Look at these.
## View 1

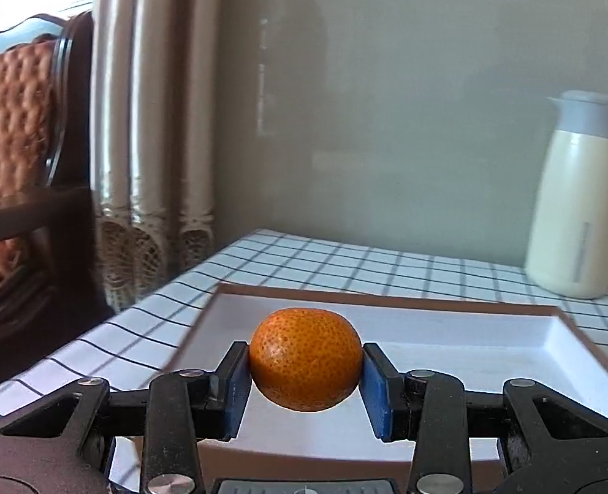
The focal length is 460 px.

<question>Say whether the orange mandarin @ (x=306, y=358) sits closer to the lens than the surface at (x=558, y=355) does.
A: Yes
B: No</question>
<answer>A: Yes</answer>
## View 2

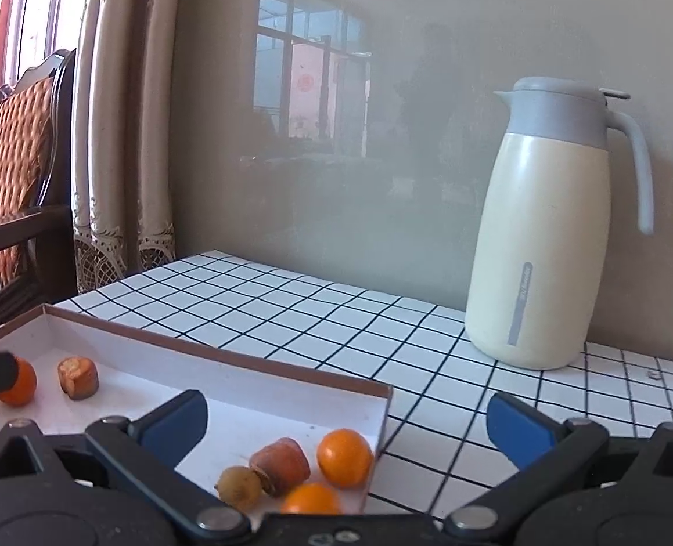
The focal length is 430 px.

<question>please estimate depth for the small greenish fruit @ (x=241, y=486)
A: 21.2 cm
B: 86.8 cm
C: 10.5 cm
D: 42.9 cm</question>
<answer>A: 21.2 cm</answer>
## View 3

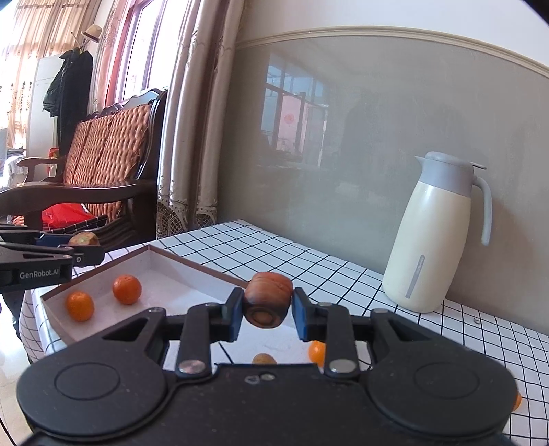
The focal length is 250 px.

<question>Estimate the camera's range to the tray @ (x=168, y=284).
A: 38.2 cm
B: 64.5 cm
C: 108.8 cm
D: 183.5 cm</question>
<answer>A: 38.2 cm</answer>
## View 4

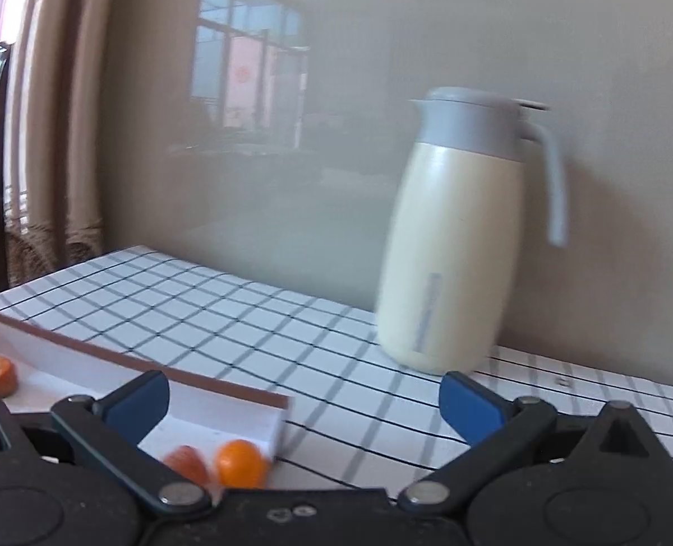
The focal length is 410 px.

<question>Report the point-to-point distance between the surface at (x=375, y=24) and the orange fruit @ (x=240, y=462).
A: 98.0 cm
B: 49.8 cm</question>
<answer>B: 49.8 cm</answer>
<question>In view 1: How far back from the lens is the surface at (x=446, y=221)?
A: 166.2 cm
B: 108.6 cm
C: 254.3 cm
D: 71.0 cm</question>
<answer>D: 71.0 cm</answer>
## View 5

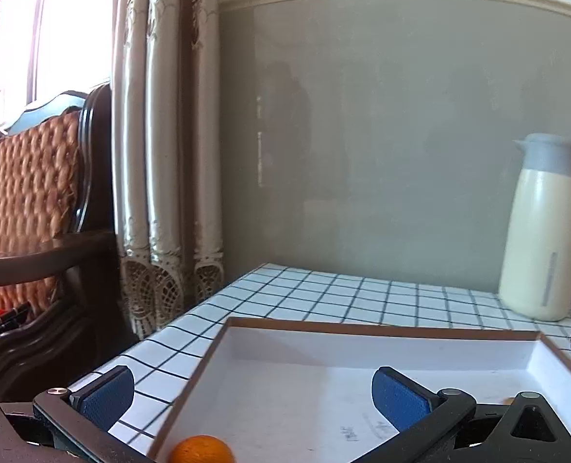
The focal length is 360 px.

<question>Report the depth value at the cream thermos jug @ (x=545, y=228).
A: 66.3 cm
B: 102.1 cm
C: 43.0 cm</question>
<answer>C: 43.0 cm</answer>
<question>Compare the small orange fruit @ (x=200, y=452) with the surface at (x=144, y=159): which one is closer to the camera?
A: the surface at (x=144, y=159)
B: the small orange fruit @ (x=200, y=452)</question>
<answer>B: the small orange fruit @ (x=200, y=452)</answer>
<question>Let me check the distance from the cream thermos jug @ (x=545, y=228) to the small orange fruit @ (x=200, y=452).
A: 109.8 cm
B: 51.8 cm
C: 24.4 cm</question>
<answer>B: 51.8 cm</answer>
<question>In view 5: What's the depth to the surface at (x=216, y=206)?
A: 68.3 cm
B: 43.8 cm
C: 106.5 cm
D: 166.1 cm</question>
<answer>A: 68.3 cm</answer>
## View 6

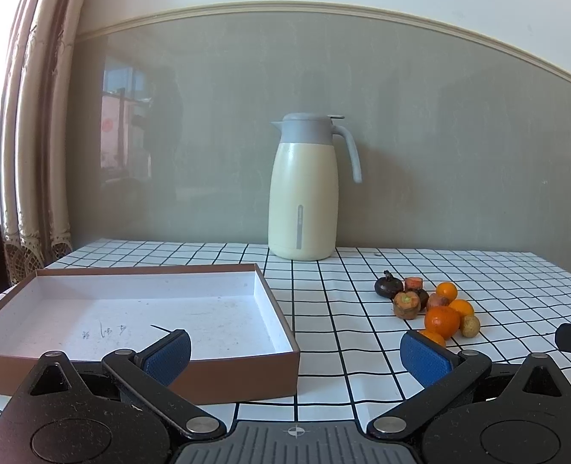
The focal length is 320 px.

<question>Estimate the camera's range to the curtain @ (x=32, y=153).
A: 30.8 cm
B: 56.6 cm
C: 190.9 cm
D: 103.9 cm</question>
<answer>B: 56.6 cm</answer>
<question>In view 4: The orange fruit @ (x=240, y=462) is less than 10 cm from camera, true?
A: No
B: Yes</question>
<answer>A: No</answer>
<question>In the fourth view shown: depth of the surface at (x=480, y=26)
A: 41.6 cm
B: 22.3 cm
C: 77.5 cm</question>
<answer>A: 41.6 cm</answer>
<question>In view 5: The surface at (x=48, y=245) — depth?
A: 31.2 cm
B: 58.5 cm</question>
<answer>B: 58.5 cm</answer>
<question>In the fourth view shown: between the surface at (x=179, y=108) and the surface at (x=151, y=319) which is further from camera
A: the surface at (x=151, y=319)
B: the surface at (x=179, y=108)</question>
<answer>B: the surface at (x=179, y=108)</answer>
